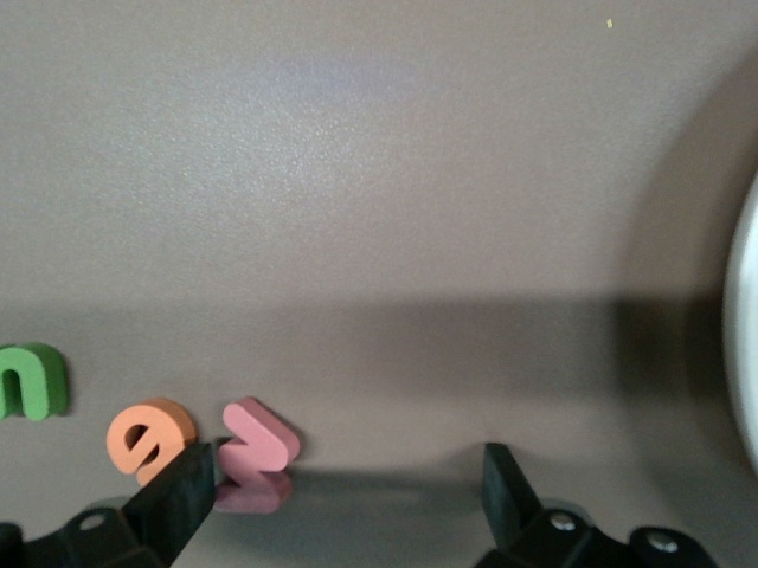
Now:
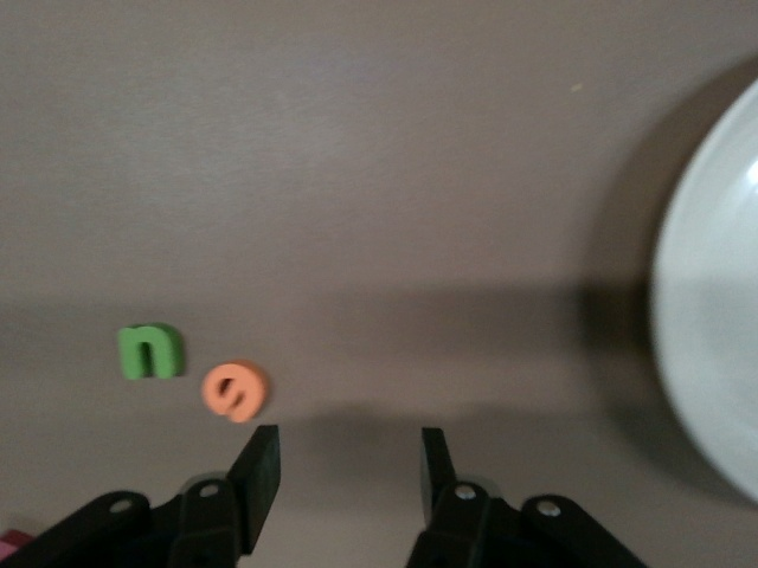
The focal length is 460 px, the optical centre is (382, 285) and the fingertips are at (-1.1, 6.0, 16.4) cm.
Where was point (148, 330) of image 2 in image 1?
[16, 353]
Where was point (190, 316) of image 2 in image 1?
[82, 336]
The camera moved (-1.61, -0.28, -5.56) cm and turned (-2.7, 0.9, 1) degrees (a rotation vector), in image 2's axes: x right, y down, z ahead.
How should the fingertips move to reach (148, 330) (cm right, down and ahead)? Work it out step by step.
Same point in image 1: (16, 353)
Lens distortion: small
With the camera's turn undone = (16, 353) rotated by (2.7, -0.9, -1) degrees = (7, 338)
Disparity in x = 7 - 148 = -141 px
Pixels from centre = 7 - 382 = -375 px
Depth = (focal length · move right - pixels from centre · move ahead) / disparity = (460 · (-1.61) - (-375) · (-5.56)) / (-141) = (-740.6 - 2085) / (-141) = -2825.6 / (-141) = 20.0 cm
Right of the camera = (x - centre x) · depth / focal length = (148 - 382) · 20.0 / 460 = -10.2 cm
Down from the camera = (y - centre y) · depth / focal length = (330 - 285) · 20.0 / 460 = 2.0 cm
Offset = (right, down, depth) - fingertips = (-10.2, 2.0, 20.0) - (-1.1, 6.0, 16.4) = (-9.1, -4.0, 3.6) cm
Would closing now pinch that exact spot? no
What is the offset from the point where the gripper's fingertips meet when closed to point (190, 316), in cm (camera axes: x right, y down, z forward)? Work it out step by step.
Same point in image 1: (82, 336)
Lens distortion: small
With the camera's turn undone = (82, 336) rotated by (2.7, -0.9, -1) degrees = (74, 320)
Disparity in x = 74 - 190 = -116 px
Pixels from centre = 74 - 382 = -308 px
Depth = (focal length · move right - pixels from centre · move ahead) / disparity = (460 · (-1.61) - (-308) · (-5.56)) / (-116) = (-740.6 - 1712.48) / (-116) = -2453.08 / (-116) = 21.1 cm
Right of the camera = (x - centre x) · depth / focal length = (190 - 382) · 21.1 / 460 = -8.8 cm
Down from the camera = (y - centre y) · depth / focal length = (316 - 285) · 21.1 / 460 = 1.4 cm
Offset = (right, down, depth) - fingertips = (-8.8, 1.4, 21.1) - (-1.1, 6.0, 16.4) = (-7.7, -4.6, 4.7) cm
Would closing now pinch that exact spot? no
